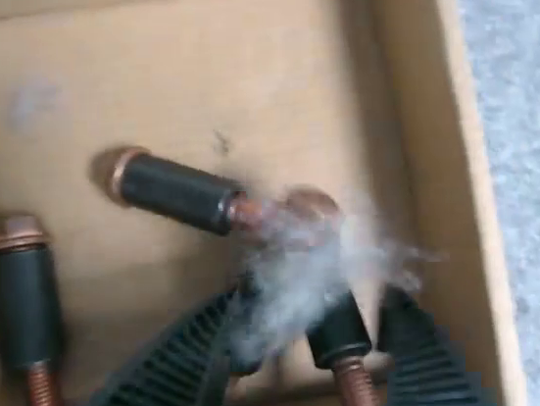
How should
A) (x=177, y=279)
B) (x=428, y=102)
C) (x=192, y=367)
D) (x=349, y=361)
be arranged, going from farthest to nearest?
(x=177, y=279) → (x=428, y=102) → (x=349, y=361) → (x=192, y=367)

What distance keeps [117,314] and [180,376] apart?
75 mm

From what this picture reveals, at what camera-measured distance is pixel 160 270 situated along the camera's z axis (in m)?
0.159

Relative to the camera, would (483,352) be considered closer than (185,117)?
Yes

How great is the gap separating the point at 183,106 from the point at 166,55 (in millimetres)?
20

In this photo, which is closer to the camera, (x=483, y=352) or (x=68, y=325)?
(x=483, y=352)

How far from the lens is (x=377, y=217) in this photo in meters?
0.162

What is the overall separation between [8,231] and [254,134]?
0.286 feet

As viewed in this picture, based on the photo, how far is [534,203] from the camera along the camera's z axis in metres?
0.167

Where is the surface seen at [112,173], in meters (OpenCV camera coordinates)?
(-0.052, -0.010, 0.148)

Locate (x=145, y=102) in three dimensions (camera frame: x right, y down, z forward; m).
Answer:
(-0.046, -0.037, 0.167)

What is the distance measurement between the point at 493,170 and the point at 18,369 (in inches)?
7.04

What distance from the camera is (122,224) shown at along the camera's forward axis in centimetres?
16.1

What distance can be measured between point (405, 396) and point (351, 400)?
2.7cm

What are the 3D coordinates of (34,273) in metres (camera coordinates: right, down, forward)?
(-0.074, 0.022, 0.143)

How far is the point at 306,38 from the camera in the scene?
0.561 feet

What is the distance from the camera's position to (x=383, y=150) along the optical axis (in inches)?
6.50

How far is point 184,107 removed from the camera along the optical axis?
167mm

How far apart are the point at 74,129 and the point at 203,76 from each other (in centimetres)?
5.1

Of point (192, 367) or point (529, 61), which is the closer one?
point (192, 367)

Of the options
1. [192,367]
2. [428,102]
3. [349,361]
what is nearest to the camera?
[192,367]

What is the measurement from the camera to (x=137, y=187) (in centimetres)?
14.6

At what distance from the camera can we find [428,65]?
0.444ft
